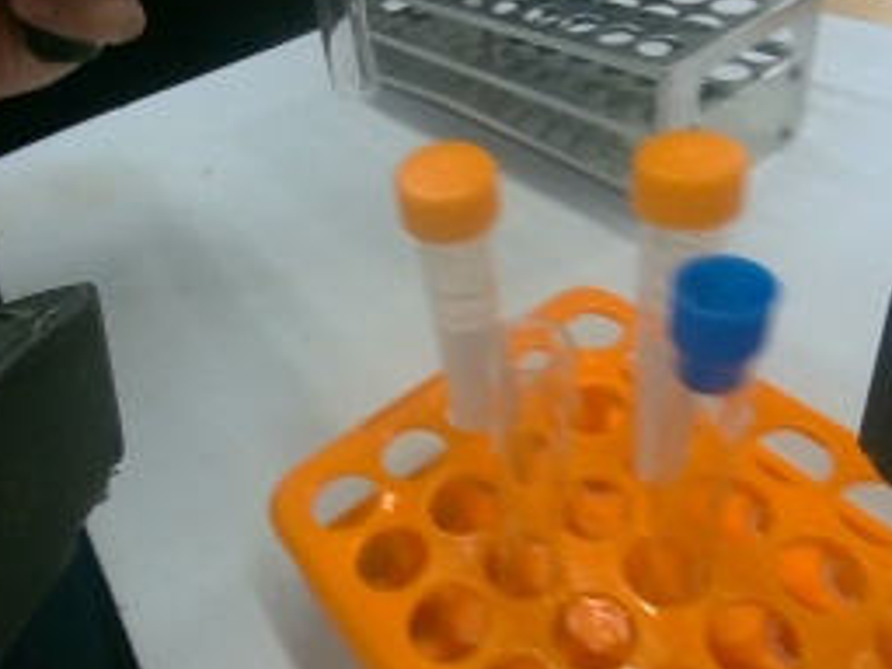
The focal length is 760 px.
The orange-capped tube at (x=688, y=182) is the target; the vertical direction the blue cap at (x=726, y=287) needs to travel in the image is up.
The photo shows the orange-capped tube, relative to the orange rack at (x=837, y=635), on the left.
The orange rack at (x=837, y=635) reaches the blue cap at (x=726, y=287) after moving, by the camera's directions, 3.5cm left, 6.8cm up and 3.1cm back.
